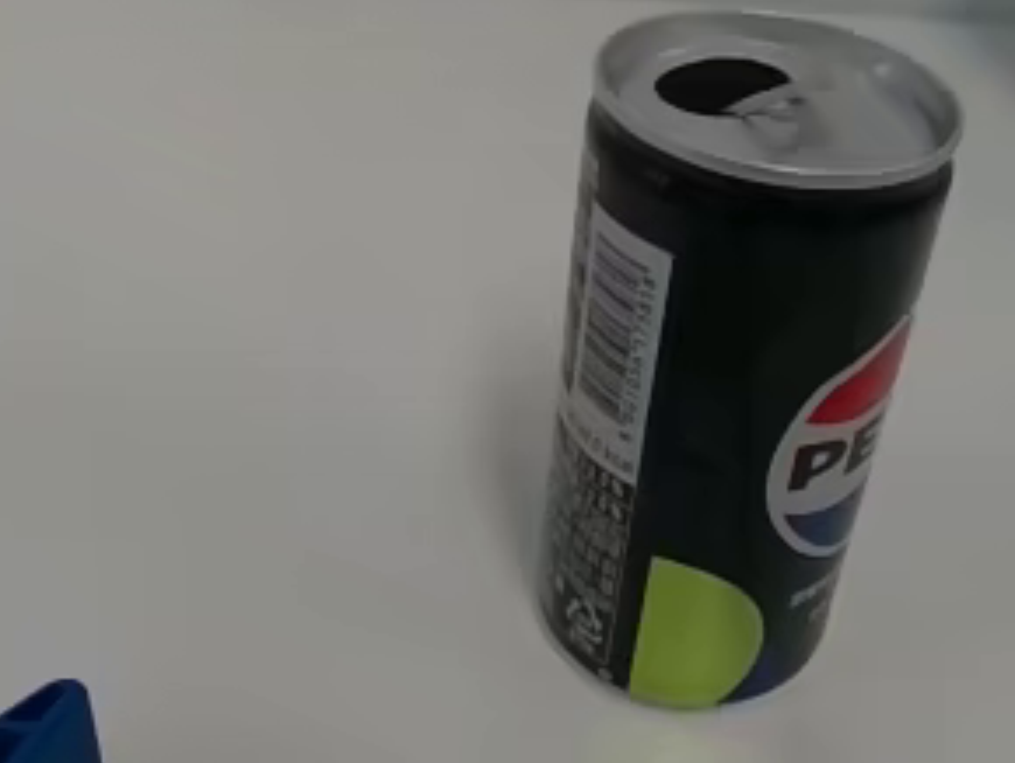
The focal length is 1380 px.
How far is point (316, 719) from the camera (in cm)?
21.9
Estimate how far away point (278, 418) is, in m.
0.28
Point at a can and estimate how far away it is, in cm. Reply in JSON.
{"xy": [750, 250], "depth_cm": 18.0}
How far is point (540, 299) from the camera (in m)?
0.33
